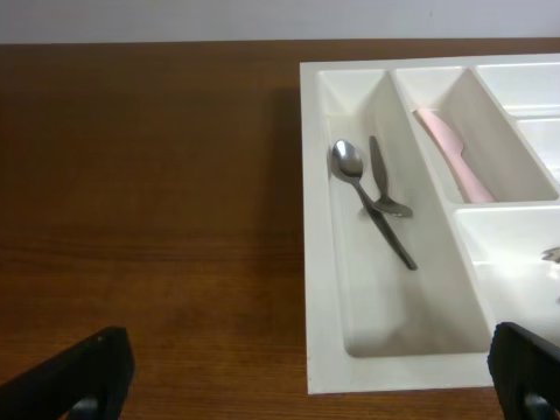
Camera distance of the worktop at (116, 175)? In cm, please. Answer in JSON. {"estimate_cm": 37.3}
distance camera the spot at (447, 300)
In cm, please. Answer in JSON. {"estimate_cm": 21.8}
The spot at (383, 141) is how far from the camera? In cm, please. Answer in JSON. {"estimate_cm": 36.5}
Of the spot at (204, 68) and the spot at (144, 286), which has the smaller depth? Answer in JSON. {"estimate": "spot at (144, 286)"}
the camera and the spot at (237, 75) less than 60 cm apart? Answer in JSON. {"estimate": true}
